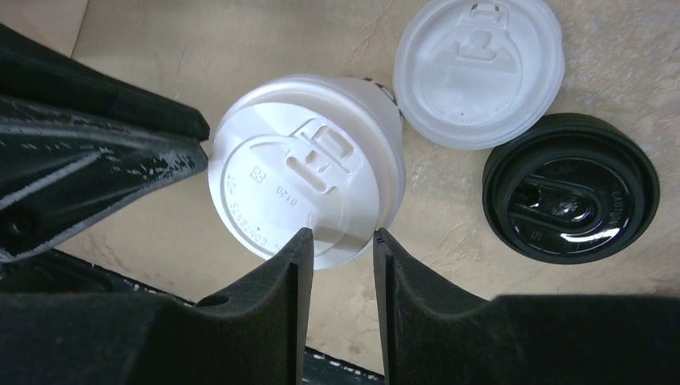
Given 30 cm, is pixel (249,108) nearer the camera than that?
yep
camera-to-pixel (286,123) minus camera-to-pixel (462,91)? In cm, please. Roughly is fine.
about -9 cm
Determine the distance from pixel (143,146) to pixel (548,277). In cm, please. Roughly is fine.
about 28 cm
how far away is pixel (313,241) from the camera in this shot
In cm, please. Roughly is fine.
about 14 cm
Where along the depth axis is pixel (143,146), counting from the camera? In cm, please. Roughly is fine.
about 13 cm
